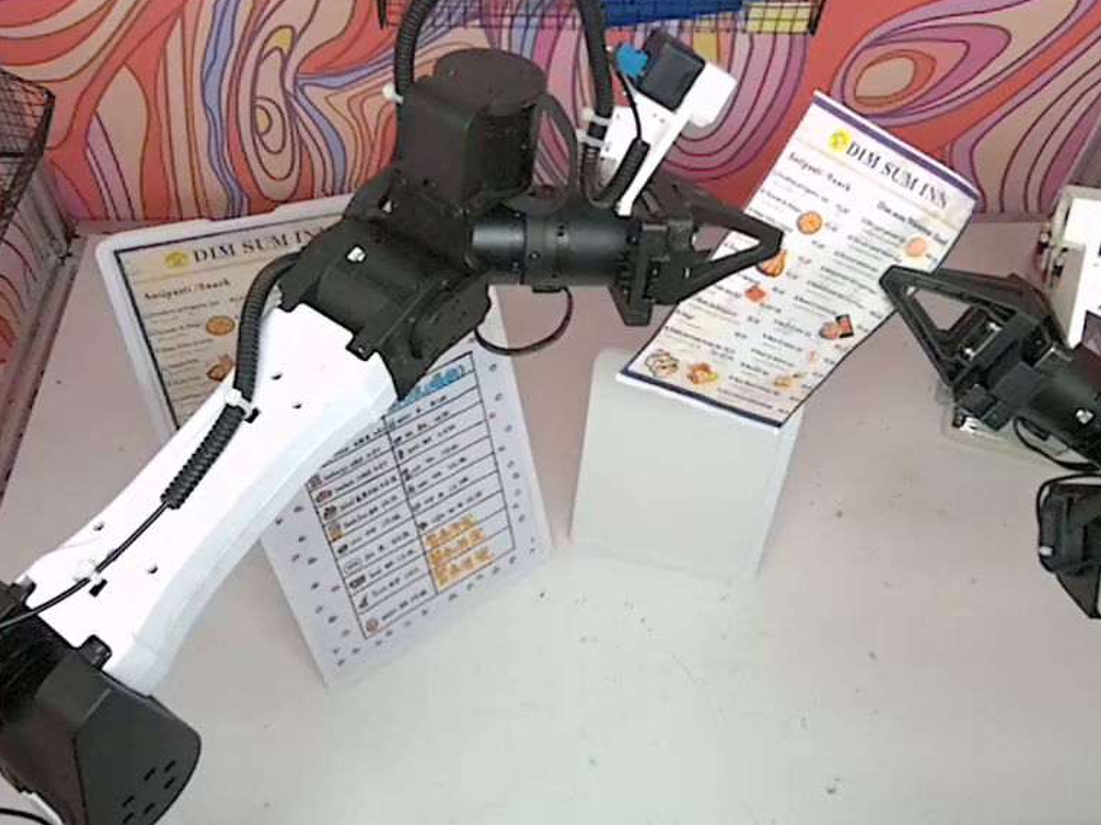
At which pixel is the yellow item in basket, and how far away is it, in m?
(766, 15), 0.855 m
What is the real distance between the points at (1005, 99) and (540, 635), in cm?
75.8
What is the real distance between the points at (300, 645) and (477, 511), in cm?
17.6
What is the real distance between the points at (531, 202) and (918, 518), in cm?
60.9
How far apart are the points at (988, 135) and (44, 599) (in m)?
1.081
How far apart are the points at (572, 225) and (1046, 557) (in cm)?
37.5
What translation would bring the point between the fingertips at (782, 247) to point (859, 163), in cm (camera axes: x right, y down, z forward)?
4.4, -4.9, 0.0
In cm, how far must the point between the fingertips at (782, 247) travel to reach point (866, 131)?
8.1
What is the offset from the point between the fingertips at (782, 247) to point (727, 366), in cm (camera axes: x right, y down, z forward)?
-2.0, 7.1, 5.9
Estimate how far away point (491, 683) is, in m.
0.911
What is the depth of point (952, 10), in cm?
105.7
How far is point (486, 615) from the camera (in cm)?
92.6
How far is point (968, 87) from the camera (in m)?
1.133
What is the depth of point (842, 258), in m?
0.641
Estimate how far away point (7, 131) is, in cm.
89.6
